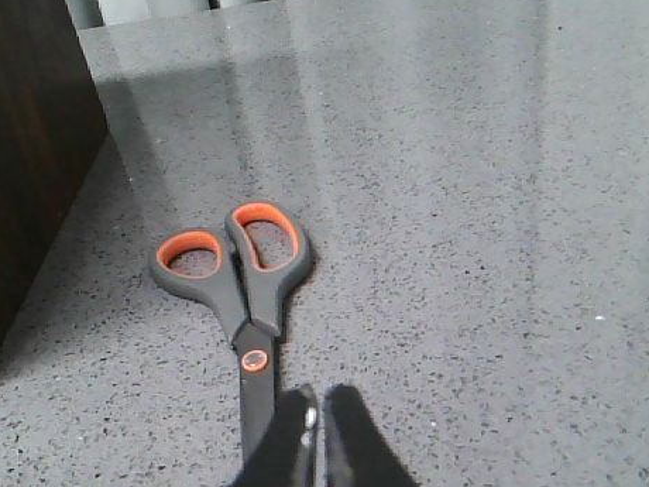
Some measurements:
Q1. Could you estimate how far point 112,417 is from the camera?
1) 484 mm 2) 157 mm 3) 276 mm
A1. 3) 276 mm

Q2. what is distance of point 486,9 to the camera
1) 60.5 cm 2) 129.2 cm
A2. 1) 60.5 cm

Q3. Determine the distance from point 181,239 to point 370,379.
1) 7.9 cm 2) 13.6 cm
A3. 2) 13.6 cm

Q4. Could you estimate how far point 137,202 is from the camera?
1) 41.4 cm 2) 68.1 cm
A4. 1) 41.4 cm

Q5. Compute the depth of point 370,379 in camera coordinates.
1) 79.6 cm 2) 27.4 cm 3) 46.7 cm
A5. 2) 27.4 cm

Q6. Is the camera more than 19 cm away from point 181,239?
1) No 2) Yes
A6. 2) Yes

